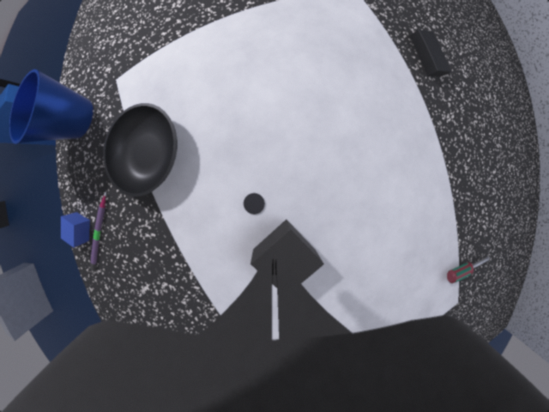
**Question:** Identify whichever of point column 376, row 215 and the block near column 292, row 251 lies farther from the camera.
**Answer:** point column 376, row 215

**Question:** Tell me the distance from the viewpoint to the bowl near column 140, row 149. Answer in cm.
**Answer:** 19.7

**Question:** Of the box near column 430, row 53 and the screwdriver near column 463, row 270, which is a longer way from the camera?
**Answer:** screwdriver

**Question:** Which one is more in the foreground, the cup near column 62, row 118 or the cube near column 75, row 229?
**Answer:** cup

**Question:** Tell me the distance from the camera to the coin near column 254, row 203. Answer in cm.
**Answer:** 21.2

